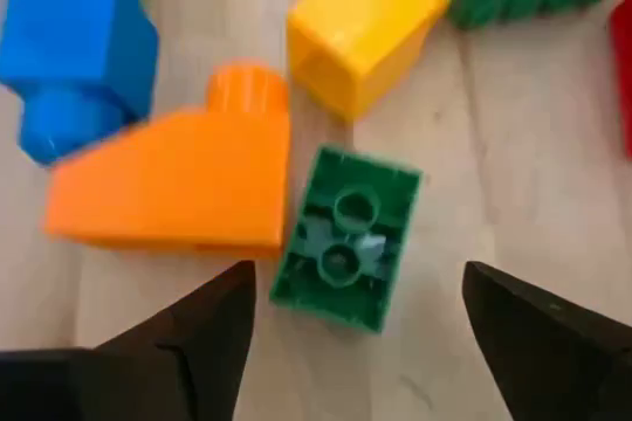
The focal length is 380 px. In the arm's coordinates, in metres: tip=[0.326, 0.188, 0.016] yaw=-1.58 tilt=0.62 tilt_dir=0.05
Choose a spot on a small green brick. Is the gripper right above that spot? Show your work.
Small green brick: pixel (348, 237)
Spot straight below the gripper: (363, 276)
Error right in the picture ≈ -0.005 m
Error up in the picture ≈ 0.010 m
Picture right, in the arm's axes = (cos(yaw), sin(yaw)) = (cos(-1.58), sin(-1.58)) = (-0.009, -1.000)
Picture up, in the arm's axes = (-sin(yaw), cos(yaw)) = (1.000, -0.009)
Move = error right × picture right + error up × picture up = -0.005 × (-0.009, -1.000) + 0.010 × (1.000, -0.009) = (0.010, 0.005) m
Target = tip + move = (0.326, 0.188) + (0.010, 0.005) = (0.336, 0.193) m
Length of the move = √(0.010² + 0.005²) = 0.011 m
Lined up (within 0.02 m)? 0.011 < 0.02, so yes
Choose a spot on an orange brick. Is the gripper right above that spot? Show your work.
Orange brick: pixel (179, 180)
Spot straight below the gripper: (363, 276)
Error right in the picture ≈ -0.046 m
Error up in the picture ≈ 0.022 m
Picture right, in the arm's axes = (cos(yaw), sin(yaw)) = (cos(-1.58), sin(-1.58)) = (-0.009, -1.000)
Picture up, in the arm's axes = (-sin(yaw), cos(yaw)) = (1.000, -0.009)
Move = error right × picture right + error up × picture up = -0.046 × (-0.009, -1.000) + 0.022 × (1.000, -0.009) = (0.022, 0.046) m
Target = tip + move = (0.326, 0.188) + (0.022, 0.046) = (0.348, 0.234) m
Length of the move = √(0.022² + 0.046²) = 0.051 m
Lined up (within 0.02 m)? 0.051 ≥ 0.02, so no
